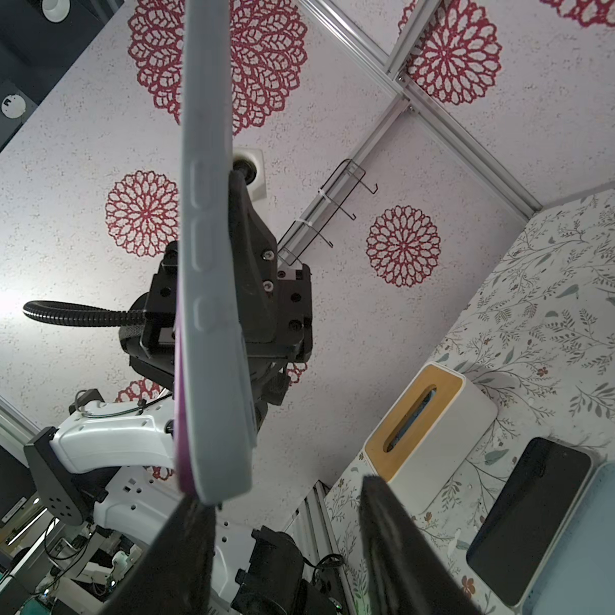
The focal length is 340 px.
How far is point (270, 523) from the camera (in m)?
0.762
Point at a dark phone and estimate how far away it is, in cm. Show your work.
Pixel: (531, 507)
Edge pixels: (488, 586), (563, 446)
Apparent span = √((563 − 488)² + (586 − 446)²) = 159 px
Real span ≈ 14.7 cm
Distance from the camera = focal length × real span ÷ apparent span = 340 × 14.7 ÷ 159 = 31.4 cm
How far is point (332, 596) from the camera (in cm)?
48.1
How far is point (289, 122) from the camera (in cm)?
75.5
